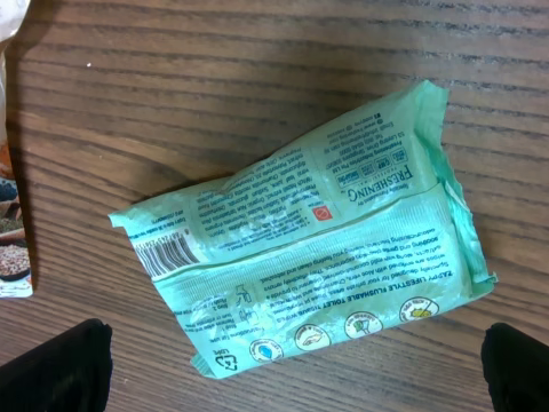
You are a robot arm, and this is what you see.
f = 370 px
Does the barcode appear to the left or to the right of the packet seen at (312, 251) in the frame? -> left
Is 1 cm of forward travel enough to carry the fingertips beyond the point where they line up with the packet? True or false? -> false
